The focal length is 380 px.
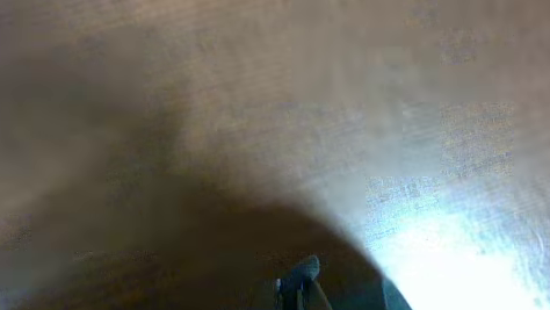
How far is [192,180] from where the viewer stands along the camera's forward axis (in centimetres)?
14.0

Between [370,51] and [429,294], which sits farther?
[429,294]

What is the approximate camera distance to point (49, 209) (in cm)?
13.7

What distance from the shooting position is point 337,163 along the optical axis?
14.5 cm

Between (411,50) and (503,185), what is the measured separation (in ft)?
0.231

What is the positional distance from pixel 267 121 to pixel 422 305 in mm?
106

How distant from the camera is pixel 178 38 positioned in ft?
0.427

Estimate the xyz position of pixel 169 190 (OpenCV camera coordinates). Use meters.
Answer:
(-0.039, 0.013, 0.140)

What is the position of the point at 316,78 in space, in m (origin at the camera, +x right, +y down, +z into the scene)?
(0.015, -0.028, 0.138)

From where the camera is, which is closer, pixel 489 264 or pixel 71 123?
pixel 71 123

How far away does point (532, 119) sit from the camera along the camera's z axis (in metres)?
0.150

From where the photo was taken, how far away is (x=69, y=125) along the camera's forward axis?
132 millimetres

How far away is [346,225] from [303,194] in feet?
0.074

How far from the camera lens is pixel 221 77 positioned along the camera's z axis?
0.440 feet

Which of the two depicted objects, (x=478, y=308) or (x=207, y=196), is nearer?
(x=207, y=196)

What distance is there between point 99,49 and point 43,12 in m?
0.020

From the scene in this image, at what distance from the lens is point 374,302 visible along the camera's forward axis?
0.156 meters

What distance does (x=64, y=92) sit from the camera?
0.130 m

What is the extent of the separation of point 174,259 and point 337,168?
0.235 ft

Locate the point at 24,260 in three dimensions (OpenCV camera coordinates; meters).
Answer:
(-0.092, 0.039, 0.139)
